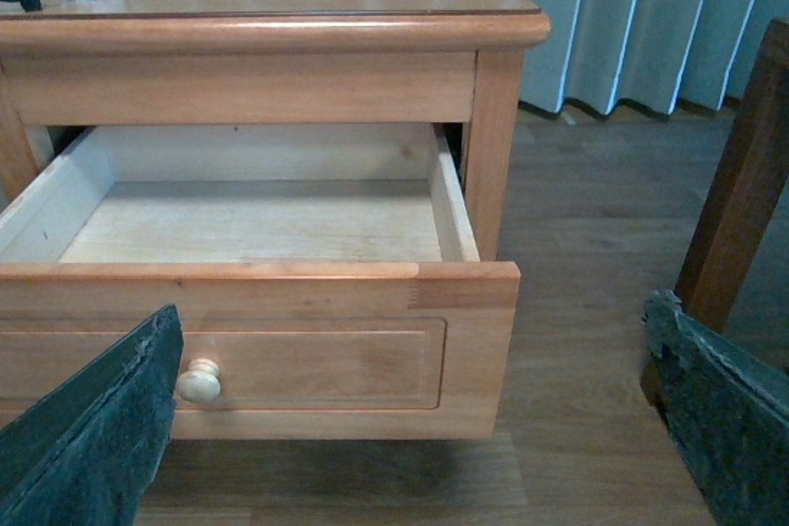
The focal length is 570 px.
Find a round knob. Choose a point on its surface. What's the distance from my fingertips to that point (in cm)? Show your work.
Where the fingertips would meet: pixel (403, 319), depth ≈ 10.0 cm
Round knob: pixel (200, 385), depth ≈ 32.8 cm
Ahead = object depth - fingertip depth = 32.8 - 10.0 = 22.8 cm
Right of the fingertips ≈ -9.9 cm
Down from the fingertips ≈ 9.0 cm
Distance = √(ahead² + right² + down²) = √(22.8² + (-9.9)² + 9.0²) = 26.4 cm
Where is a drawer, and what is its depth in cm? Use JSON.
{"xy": [308, 247], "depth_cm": 50.5}
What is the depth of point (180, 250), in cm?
50.3
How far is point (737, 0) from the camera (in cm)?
127.5
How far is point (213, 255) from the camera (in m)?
0.499
